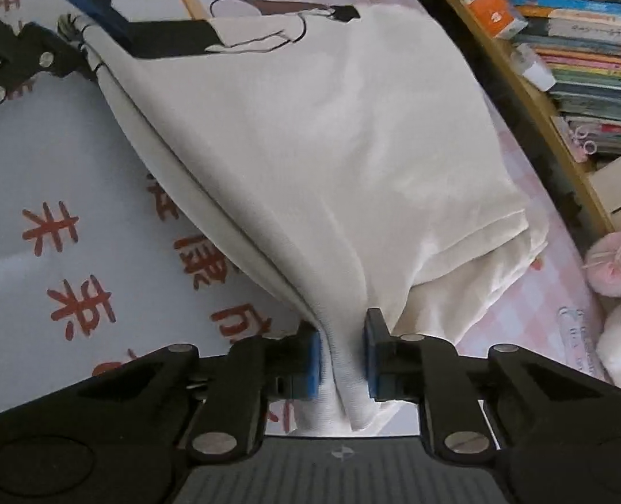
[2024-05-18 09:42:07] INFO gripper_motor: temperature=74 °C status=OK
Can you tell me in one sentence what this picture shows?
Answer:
A black gripper pinches a white piece of cloth with a dark printed design over a table surface with red handwritten Chinese characters, while another gripper holds the cloth at the upper left and books sit on a shelf at the upper right.
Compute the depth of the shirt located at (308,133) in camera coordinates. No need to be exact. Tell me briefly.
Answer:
Roughly 23 cm from the viewpoint.
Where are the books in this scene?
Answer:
On the wooden shelf
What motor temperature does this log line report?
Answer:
74 °C
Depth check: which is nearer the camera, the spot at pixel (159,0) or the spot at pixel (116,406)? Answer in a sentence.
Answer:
The spot at pixel (116,406) is the nearer one.
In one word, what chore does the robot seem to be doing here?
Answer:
Folding
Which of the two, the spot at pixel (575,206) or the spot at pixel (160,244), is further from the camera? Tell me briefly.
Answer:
The spot at pixel (575,206), I'd say.
